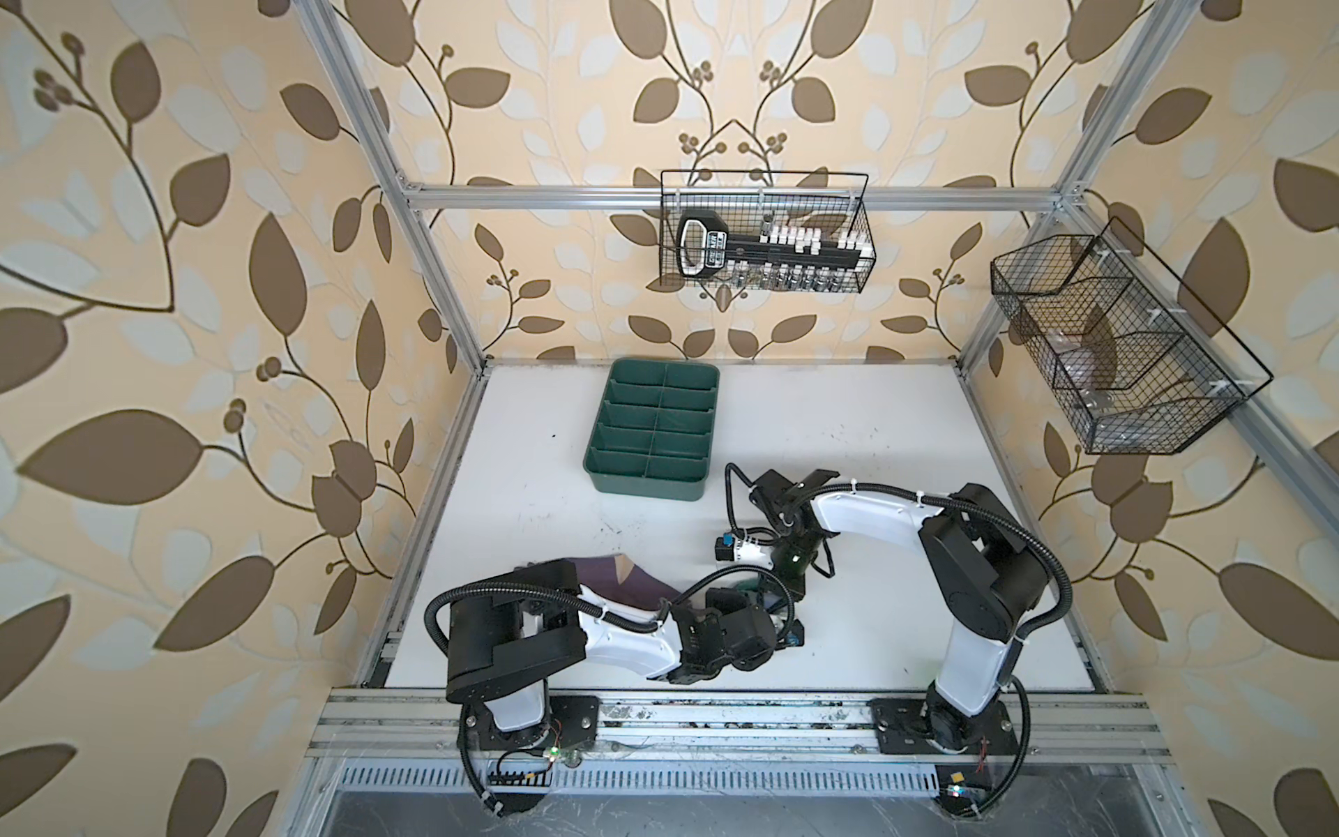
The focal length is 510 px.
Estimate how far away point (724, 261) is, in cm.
87.2
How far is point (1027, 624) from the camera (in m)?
0.518
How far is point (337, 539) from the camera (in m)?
0.797
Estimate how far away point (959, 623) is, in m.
0.526
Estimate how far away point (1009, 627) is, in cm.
47.5
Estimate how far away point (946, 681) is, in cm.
63.4
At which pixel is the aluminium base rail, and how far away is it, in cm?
(365, 744), 73.6 cm
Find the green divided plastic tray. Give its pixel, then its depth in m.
(648, 439), 1.006 m
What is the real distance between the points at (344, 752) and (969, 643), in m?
0.843
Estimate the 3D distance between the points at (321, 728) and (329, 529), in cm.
29.0
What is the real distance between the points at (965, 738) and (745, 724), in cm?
29.4
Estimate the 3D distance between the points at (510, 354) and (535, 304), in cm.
18.6
